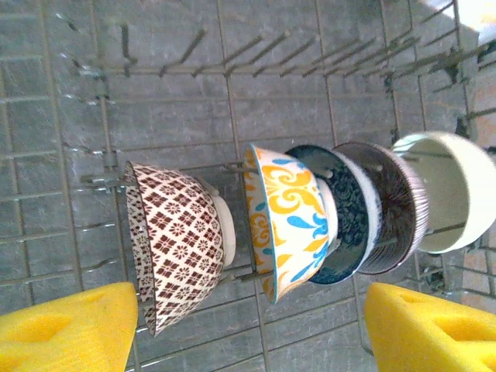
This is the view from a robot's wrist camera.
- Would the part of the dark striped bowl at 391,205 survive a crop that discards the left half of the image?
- yes
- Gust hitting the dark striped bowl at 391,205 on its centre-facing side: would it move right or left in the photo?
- right
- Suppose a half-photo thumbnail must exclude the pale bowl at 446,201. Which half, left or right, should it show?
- left
